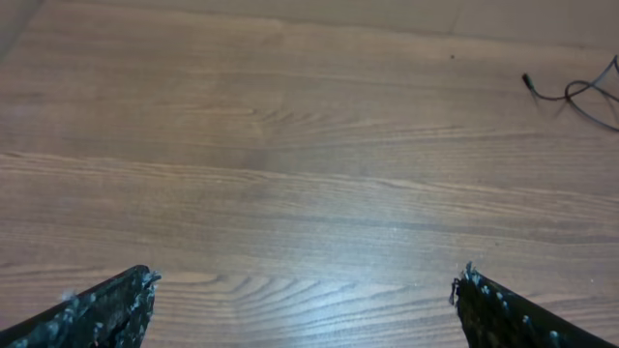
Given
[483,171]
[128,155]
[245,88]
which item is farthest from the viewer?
[245,88]

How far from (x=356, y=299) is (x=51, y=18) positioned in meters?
0.776

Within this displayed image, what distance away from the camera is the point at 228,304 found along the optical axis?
39.8 centimetres

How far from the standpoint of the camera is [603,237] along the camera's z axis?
18.81 inches

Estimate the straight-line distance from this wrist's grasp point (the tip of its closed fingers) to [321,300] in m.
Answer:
0.338

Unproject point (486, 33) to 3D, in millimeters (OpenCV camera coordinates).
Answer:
(388, -311, 685)

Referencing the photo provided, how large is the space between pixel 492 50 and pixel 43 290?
88.1cm

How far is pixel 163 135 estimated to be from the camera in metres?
0.509

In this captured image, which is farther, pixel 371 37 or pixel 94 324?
pixel 371 37

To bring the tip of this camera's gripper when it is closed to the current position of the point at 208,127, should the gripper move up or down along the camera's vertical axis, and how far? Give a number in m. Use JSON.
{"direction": "up", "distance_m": 0.113}

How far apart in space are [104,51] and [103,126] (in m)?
0.179

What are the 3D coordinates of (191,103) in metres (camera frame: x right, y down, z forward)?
(-0.206, -0.123, 0.544)

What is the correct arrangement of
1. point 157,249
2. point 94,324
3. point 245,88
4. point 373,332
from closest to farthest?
point 94,324 → point 373,332 → point 157,249 → point 245,88

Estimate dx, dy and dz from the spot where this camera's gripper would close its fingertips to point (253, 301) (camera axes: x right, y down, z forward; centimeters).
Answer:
(-7.1, 12.8, 30.6)

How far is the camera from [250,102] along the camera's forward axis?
21.83 inches

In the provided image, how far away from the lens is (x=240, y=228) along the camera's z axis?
445 millimetres

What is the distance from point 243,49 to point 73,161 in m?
0.352

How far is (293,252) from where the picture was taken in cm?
43.4

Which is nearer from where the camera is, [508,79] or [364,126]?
[364,126]

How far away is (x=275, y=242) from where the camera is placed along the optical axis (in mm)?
439

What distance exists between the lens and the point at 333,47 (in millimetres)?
637

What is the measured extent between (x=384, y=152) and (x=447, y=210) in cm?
13.4

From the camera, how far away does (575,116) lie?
59.5cm

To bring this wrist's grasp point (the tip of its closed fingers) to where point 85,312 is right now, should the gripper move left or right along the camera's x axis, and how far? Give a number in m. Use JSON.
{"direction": "left", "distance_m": 0.048}

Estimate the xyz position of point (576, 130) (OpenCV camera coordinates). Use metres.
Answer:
(0.496, -0.083, 0.579)

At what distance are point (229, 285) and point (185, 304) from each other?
0.058 m

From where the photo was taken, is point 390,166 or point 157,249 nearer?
point 157,249
